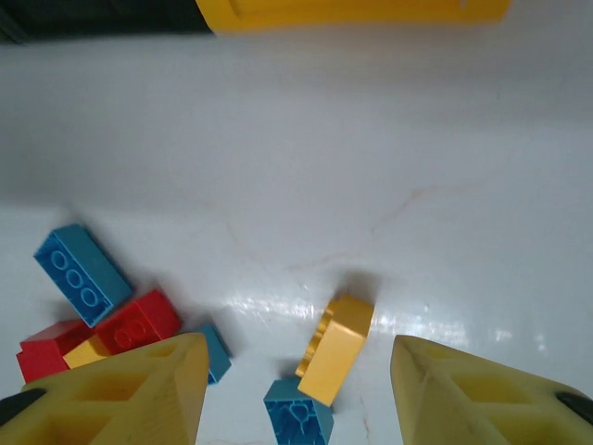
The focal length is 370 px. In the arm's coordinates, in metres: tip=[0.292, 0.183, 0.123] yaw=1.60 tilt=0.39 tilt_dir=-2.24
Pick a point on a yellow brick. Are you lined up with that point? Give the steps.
Yellow brick: pixel (335, 348)
Where the gripper would land: (360, 243)
Error right in the picture ≈ -0.006 m
Error up in the picture ≈ -0.046 m
Picture right, in the arm's axes = (cos(yaw), sin(yaw)) = (cos(1.60), sin(1.60)) = (-0.029, 1.000)
Picture up, in the arm's axes = (-sin(yaw), cos(yaw)) = (-1.000, -0.029)
Move = error right × picture right + error up × picture up = -0.006 × (-0.029, 1.000) + (-0.046) × (-1.000, -0.029) = (0.046, -0.005) m
Target = tip + move = (0.292, 0.183) + (0.046, -0.005) = (0.338, 0.178) m
Length of the move = √(0.046² + (-0.005)²) = 0.046 m
Lined up (within 0.02 m)? 0.046 ≥ 0.02, so no
